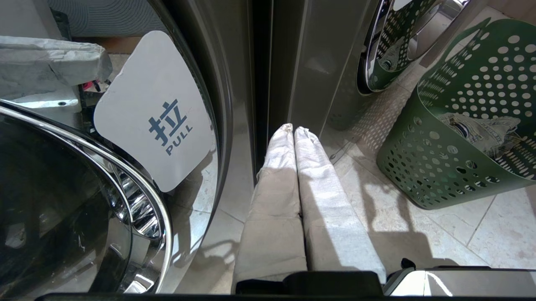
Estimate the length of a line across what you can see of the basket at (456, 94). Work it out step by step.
True span: about 35.5 cm
Edges: (456, 35), (456, 204)
Apparent span = 204 - 35 = 169 px
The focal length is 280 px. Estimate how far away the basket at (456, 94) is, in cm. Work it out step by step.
Depth = focal length * true span / apparent span = 280 * 35.5 / 169 = 58.8 cm
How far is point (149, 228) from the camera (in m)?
0.21
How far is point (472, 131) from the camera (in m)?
0.67
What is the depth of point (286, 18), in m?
0.23
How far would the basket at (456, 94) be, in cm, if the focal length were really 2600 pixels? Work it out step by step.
Depth = focal length * true span / apparent span = 2600 * 35.5 / 169 = 546.2 cm
